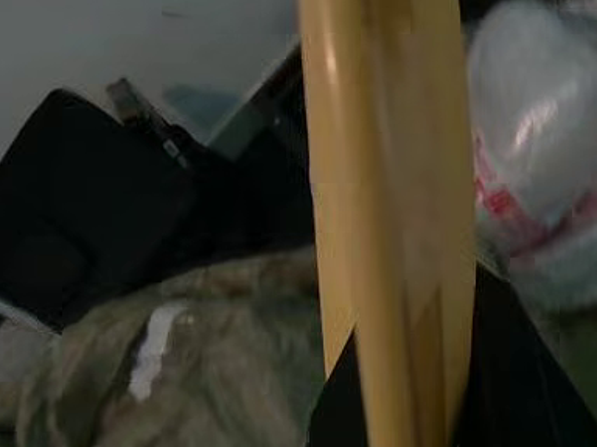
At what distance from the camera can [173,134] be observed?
1234mm

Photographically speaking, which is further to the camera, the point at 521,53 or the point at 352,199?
the point at 521,53

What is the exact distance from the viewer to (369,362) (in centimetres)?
6.0

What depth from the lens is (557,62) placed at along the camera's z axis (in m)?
0.66

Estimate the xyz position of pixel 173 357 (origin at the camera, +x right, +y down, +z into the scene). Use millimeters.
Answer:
(-119, 129, 626)

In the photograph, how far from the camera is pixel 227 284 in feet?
2.27

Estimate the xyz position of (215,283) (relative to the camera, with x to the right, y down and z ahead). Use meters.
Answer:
(-0.089, 0.064, 0.701)

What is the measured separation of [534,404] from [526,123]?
653 mm

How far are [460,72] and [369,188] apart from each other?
40mm

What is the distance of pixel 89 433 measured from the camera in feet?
2.18

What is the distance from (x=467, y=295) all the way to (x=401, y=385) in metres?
0.02

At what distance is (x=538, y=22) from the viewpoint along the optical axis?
68.2 centimetres

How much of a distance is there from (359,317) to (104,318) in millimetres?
629

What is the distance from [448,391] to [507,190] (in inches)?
25.34

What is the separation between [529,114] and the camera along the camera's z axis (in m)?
0.67

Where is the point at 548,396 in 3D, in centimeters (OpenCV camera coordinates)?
(2.9, 2.0, 7.0)

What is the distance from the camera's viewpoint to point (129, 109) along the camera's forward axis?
1184 millimetres

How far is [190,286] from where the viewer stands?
0.70 metres

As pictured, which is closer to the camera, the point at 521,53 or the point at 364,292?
the point at 364,292

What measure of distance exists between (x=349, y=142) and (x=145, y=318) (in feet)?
2.01
